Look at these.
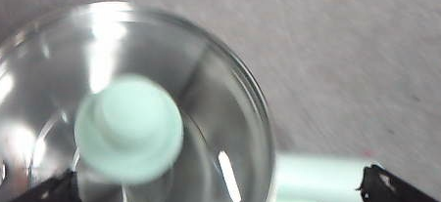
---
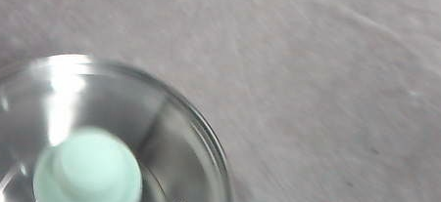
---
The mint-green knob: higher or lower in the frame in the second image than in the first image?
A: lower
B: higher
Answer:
A
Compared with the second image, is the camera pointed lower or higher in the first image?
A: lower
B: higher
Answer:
A
